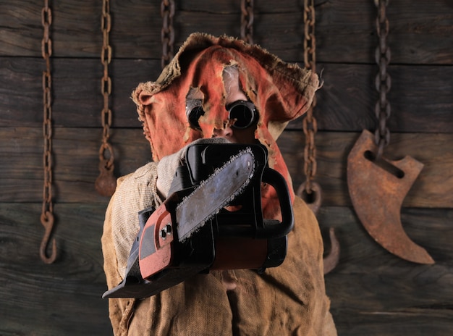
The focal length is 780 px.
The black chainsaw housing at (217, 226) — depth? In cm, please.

114.9

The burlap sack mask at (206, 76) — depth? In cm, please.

157.4

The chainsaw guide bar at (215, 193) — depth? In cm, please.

104.6

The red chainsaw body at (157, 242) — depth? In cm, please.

117.1

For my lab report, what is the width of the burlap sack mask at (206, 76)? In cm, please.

34.3

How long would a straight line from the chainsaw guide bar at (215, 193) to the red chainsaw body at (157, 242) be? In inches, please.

6.7

